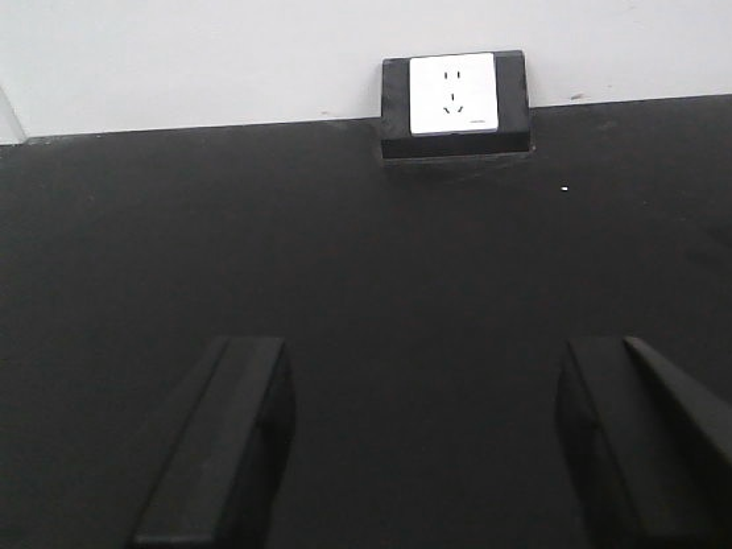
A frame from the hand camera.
narrower than 4 cm, the wall socket near x=453, y=87? True or false?
Answer:
False
Where along the depth axis is the wall socket near x=453, y=87, counting from the camera?
Answer:
About 65.5 cm
